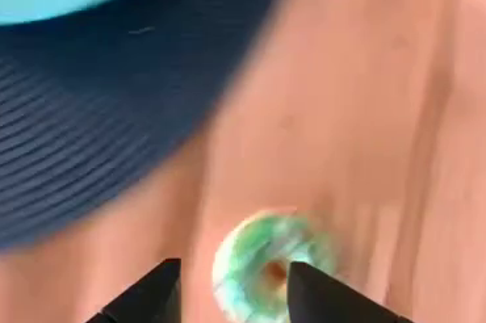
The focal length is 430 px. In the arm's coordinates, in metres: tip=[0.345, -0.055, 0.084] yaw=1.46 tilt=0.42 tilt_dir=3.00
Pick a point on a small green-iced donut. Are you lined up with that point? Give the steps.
Small green-iced donut: at (271, 271)
Spot straight below the gripper: (226, 264)
Error right in the picture ≈ 0.020 m
Error up in the picture ≈ -0.003 m
Picture right, in the arm's axes = (cos(yaw), sin(yaw)) = (cos(1.46), sin(1.46)) = (0.111, 0.994)
Picture up, in the arm's axes = (-sin(yaw), cos(yaw)) = (-0.994, 0.111)
Move = error right * picture right + error up * picture up = 0.020 * (0.111, 0.994) + (-0.003) * (-0.994, 0.111) = (0.005, 0.020) m
New position = tip + move = (0.345, -0.055) + (0.005, 0.020) = (0.350, -0.035) m
Length of the move = sqrt(0.005^2 + 0.020^2) = 0.021 m
Lined up (within 0.02 m)? 0.021 >= 0.02, so no
